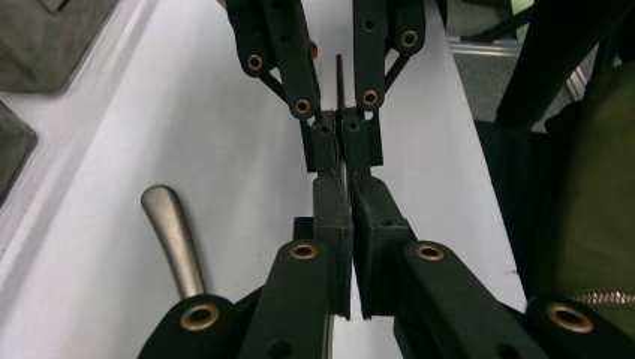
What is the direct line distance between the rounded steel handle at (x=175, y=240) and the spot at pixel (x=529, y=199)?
25.8 cm

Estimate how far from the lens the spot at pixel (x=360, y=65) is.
11.3 cm

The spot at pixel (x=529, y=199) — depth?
25.7 cm

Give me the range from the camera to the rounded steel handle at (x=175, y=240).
16.1 cm

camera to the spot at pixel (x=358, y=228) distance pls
8.7 cm

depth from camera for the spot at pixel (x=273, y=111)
20.9 cm

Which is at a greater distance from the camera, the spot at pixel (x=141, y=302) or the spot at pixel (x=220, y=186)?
the spot at pixel (x=220, y=186)

